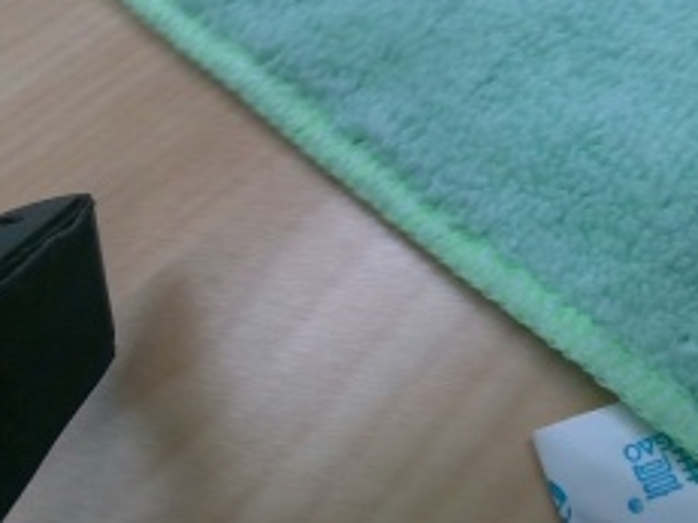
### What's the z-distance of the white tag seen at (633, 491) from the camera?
8.5 cm

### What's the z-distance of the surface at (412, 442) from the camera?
9.7 cm

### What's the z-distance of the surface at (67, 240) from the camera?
7.8 cm

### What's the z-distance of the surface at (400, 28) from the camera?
10.3 cm

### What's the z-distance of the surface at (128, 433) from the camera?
10.2 cm

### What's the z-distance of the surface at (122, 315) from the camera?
10.7 cm

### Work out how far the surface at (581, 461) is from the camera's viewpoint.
9.3 cm

